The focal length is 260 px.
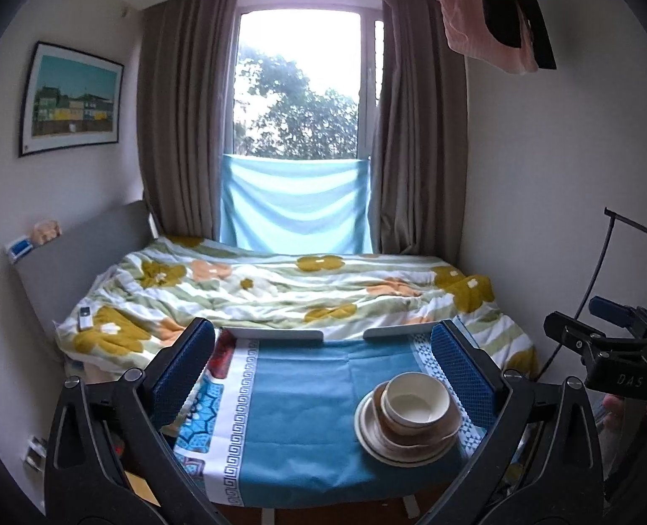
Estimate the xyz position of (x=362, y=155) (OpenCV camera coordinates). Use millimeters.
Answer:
(286, -773, 1745)

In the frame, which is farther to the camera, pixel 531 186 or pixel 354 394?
pixel 531 186

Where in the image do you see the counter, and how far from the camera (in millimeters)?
[299, 431], 425 millimeters

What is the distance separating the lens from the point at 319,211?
1.763 m

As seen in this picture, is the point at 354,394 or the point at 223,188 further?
the point at 223,188

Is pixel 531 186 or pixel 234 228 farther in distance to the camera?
pixel 234 228

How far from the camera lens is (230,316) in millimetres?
1065

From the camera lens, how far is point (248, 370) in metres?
0.569

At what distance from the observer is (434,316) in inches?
41.57

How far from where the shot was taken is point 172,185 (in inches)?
60.32

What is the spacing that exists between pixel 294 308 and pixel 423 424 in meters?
0.869

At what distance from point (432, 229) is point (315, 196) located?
0.831 m

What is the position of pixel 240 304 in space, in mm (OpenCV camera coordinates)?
(-382, 198, 1134)

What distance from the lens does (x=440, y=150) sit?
1469 millimetres

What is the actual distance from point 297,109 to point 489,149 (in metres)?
1.354

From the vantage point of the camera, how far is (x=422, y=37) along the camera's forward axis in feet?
3.913

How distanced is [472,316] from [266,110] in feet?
6.140

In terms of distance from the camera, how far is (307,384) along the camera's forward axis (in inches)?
21.35
